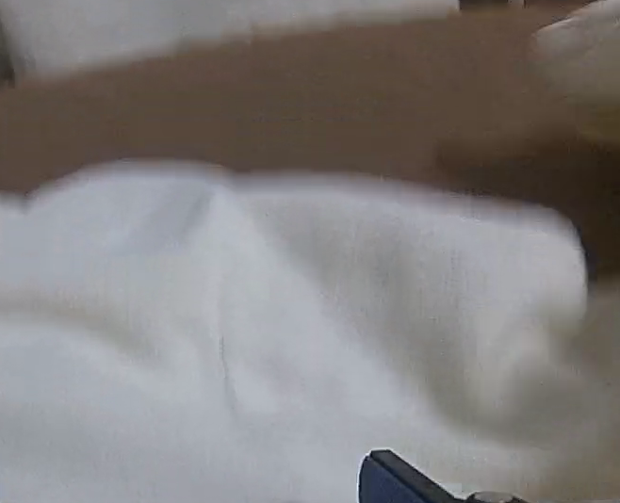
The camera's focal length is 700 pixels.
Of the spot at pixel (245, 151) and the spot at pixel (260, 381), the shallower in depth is the spot at pixel (260, 381).
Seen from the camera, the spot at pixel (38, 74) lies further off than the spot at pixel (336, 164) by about 0.199 m.
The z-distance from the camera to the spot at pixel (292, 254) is 0.264 m.
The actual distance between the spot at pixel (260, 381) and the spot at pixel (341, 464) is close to 0.041 m.
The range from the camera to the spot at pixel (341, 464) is 0.206 m.
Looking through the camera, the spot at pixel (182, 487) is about 0.194 m away.
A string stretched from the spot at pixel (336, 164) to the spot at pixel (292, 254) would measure 0.140 m.
